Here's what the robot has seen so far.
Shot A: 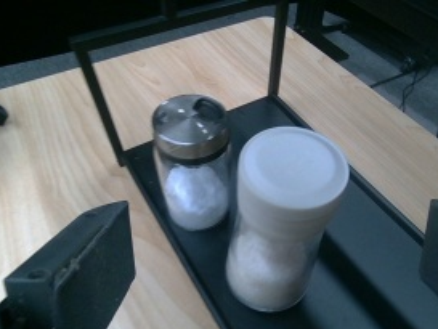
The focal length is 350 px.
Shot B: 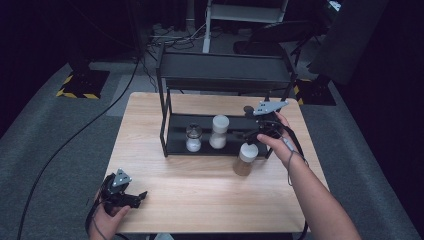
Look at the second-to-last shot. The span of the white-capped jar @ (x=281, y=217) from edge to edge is 4.8cm.
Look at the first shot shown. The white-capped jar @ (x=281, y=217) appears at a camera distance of 17.0cm.
